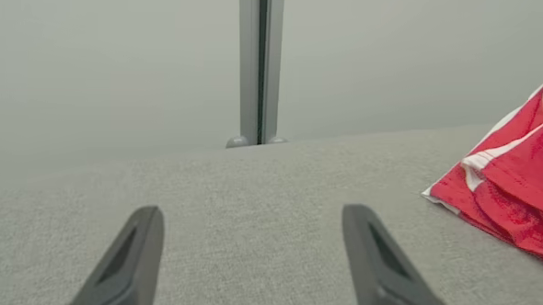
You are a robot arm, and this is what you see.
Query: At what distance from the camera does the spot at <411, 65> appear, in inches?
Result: 31.2 inches
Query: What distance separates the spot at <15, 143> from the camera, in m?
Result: 0.679 meters
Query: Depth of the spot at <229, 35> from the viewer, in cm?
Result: 69.9 centimeters
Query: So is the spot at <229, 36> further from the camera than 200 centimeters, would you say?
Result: no
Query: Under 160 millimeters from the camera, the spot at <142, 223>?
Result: yes
